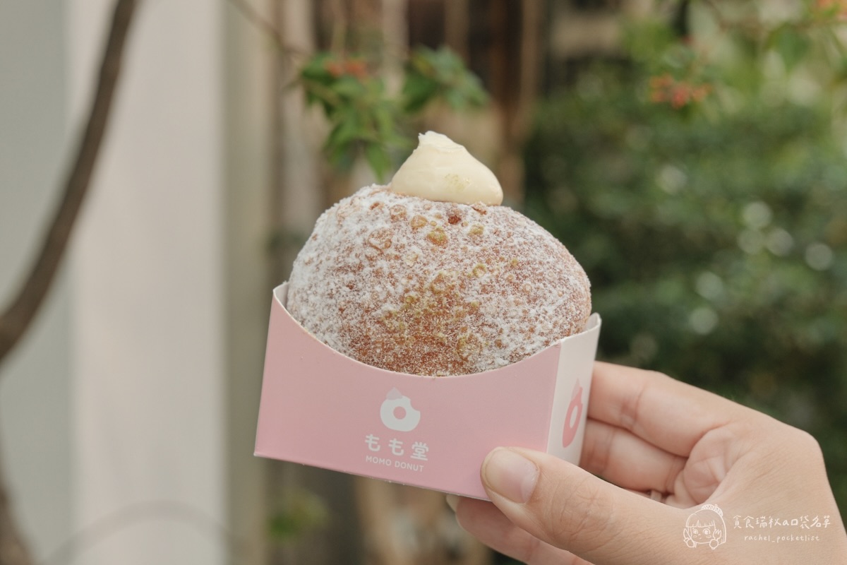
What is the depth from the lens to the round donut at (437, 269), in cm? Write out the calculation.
Edges: (293, 263), (591, 313)
Physical size parallel to the image plane: about 8.3 cm
Apparent size = sqrt((591 - 293)^2 + (313 - 263)^2) = 302 px
Focal length: about 1670 px
Distance from the camera = focal length * physical size / apparent size = 1670 * 8.3 / 302 = 45.9 cm
